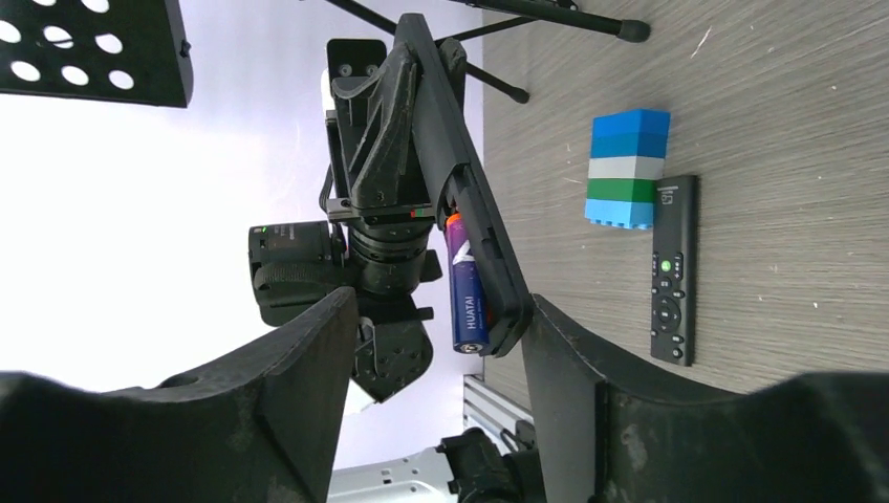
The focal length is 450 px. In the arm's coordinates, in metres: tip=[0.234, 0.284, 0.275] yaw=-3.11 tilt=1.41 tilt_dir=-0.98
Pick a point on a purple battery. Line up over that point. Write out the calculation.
Purple battery: at (468, 293)
Spot straight below the gripper: right of the picture
Offset right in the picture ≈ 0.018 m, after correcting for the viewing angle (in raw pixels, the point is left of the landing spot)
Offset up in the picture ≈ 0.003 m
Picture right, in the arm's axes = (cos(yaw), sin(yaw)) = (cos(-3.11), sin(-3.11)) = (-1.000, -0.032)
Picture up, in the arm's axes = (-sin(yaw), cos(yaw)) = (0.032, -1.000)
Move = offset right * picture right + offset up * picture up = 0.018 * (-1.000, -0.032) + 0.003 * (0.032, -1.000) = (-0.018, -0.004) m
Target = tip + move = (0.234, 0.284) + (-0.018, -0.004) = (0.216, 0.280) m
Length of the move = sqrt((-0.018)^2 + (-0.004)^2) = 0.018 m
Already lined up (within 0.02 m)? 0.018 < 0.02, so yes
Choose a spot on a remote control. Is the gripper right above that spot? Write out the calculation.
Remote control: at (674, 254)
Spot straight below the gripper: right of the picture
Offset right in the picture ≈ -0.147 m
Offset up in the picture ≈ 0.040 m
Picture right, in the arm's axes = (cos(yaw), sin(yaw)) = (cos(-3.11), sin(-3.11)) = (-1.000, -0.032)
Picture up, in the arm's axes = (-sin(yaw), cos(yaw)) = (0.032, -1.000)
Move = offset right * picture right + offset up * picture up = -0.147 * (-1.000, -0.032) + 0.040 * (0.032, -1.000) = (0.148, -0.035) m
Target = tip + move = (0.234, 0.284) + (0.148, -0.035) = (0.382, 0.249) m
Length of the move = sqrt(0.148^2 + (-0.035)^2) = 0.152 m
Lined up (within 0.02 m)? 0.152 >= 0.02, so no
